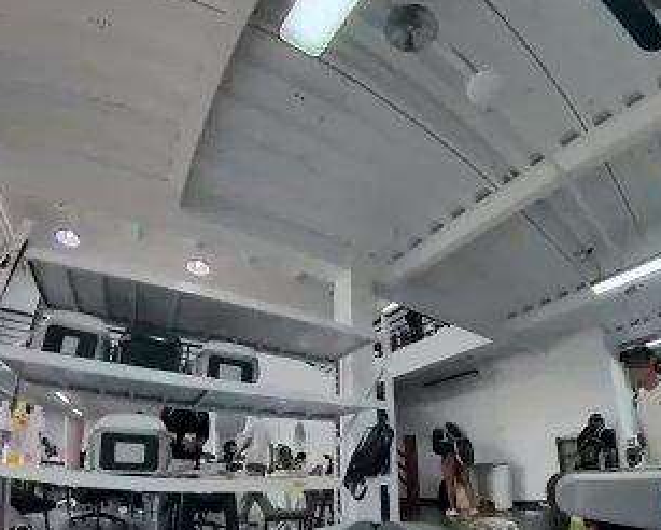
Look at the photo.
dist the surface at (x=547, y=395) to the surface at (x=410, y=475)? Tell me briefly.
The Euclidean distance from the surface at (x=547, y=395) to the surface at (x=410, y=475) measures 2.8 m.
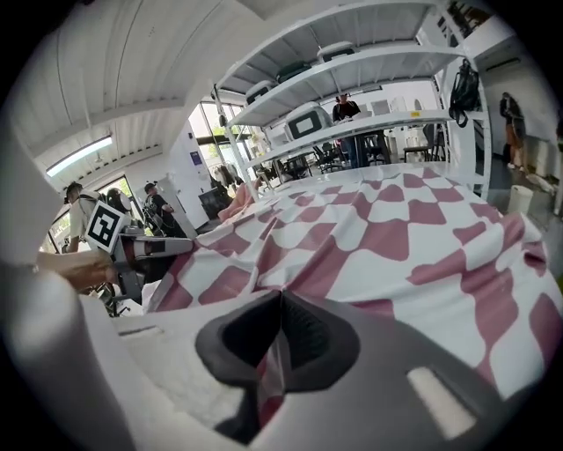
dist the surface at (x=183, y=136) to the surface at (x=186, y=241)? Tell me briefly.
The Euclidean distance from the surface at (x=183, y=136) to the surface at (x=186, y=241) measures 5.2 m.
